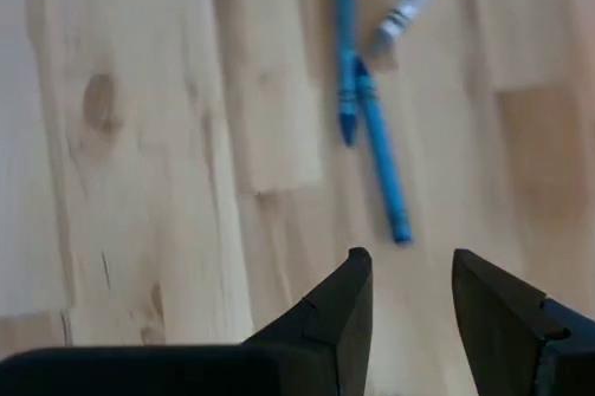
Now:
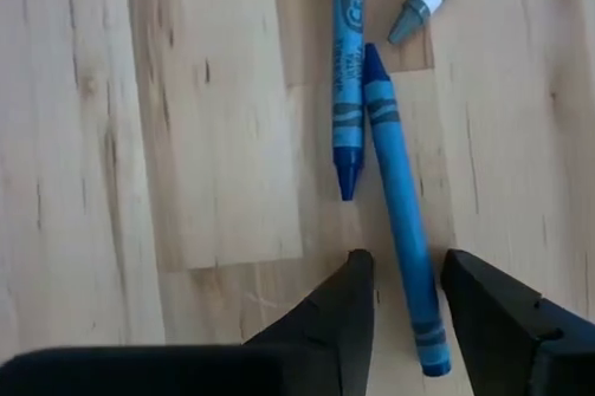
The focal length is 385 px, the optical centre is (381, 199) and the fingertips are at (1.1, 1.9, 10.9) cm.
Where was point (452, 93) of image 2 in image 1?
[407, 83]
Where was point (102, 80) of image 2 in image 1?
[200, 86]
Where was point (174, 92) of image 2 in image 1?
[245, 91]
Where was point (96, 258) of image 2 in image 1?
[199, 199]
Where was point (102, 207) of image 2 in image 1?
[202, 160]
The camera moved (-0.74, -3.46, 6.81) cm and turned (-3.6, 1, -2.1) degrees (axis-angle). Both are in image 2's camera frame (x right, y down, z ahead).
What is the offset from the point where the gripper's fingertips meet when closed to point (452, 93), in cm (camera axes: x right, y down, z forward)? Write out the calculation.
Same point in image 1: (407, 83)
Lens distortion: small
With the camera's turn undone = (407, 83) rotated by (3.6, -1, 2.1) degrees = (406, 57)
Disparity in x = 406 − 452 = -46 px
Pixels from centre = 406 − 381 = 25 px
Depth = (focal length × move right − pixels from centre × move ahead) / disparity = (385 × (-0.74) − 25 × 6.81) / (-46) = (-284.9 − 170.25) / (-46) = -455.15 / (-46) = 9.9 cm
Right of the camera = (x − centre x) × depth / focal length = (452 − 381) × 9.9 / 385 = 1.8 cm
Down from the camera = (y − centre y) × depth / focal length = (93 − 199) × 9.9 / 385 = -2.7 cm
From the fingertips = (right, down, depth) − fingertips = (1.8, -2.7, 9.9) − (1.1, 1.9, 10.9) = (0.7, -4.6, -1.0) cm
Would closing now pinch that exact spot? no
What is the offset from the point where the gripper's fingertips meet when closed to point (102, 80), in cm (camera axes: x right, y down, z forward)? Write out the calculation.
Same point in image 1: (200, 86)
Lens distortion: small
With the camera's turn undone = (200, 86) rotated by (3.6, -1, 2.1) degrees = (193, 51)
Disparity in x = 193 − 102 = 91 px
Pixels from centre = 193 − 381 = -188 px
Depth = (focal length × move right − pixels from centre × move ahead) / disparity = (385 × (-0.74) − (-188) × 6.81) / 91 = (-284.9 − (-1280.28)) / 91 = 995.38 / 91 = 10.9 cm
Right of the camera = (x − centre x) × depth / focal length = (102 − 381) × 10.9 / 385 = -7.9 cm
Down from the camera = (y − centre y) × depth / focal length = (80 − 199) × 10.9 / 385 = -3.4 cm
From the fingertips = (right, down, depth) − fingertips = (-7.9, -3.4, 10.9) − (1.1, 1.9, 10.9) = (-9.0, -5.3, 0.0) cm
Would closing now pinch that exact spot? no
